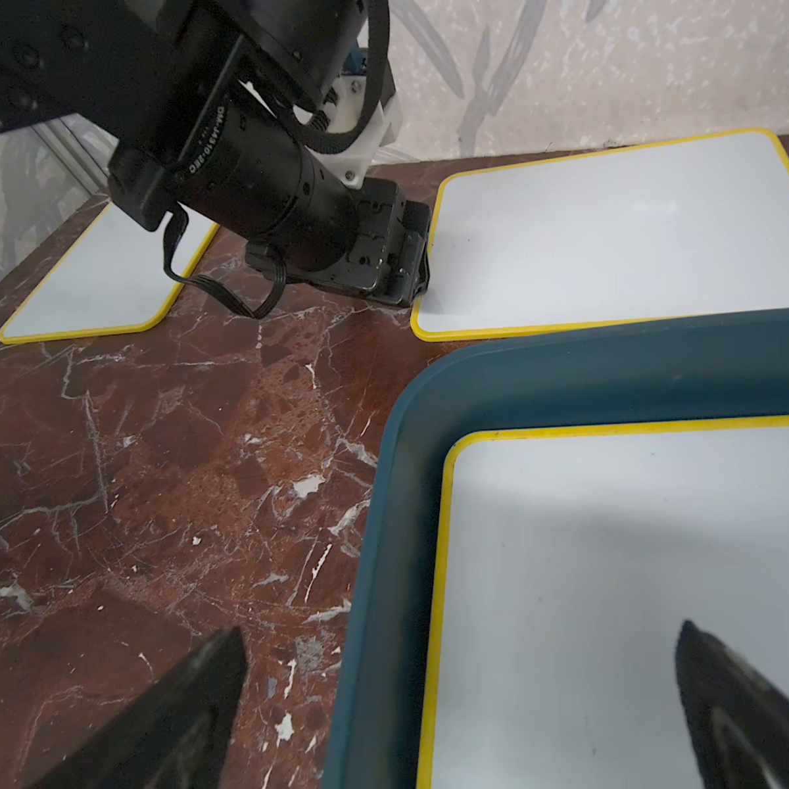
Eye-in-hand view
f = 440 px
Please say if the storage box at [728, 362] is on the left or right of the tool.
Right
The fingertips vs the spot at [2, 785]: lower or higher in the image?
Higher
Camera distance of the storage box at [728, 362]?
About 0.224 m
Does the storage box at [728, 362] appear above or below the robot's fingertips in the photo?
Above
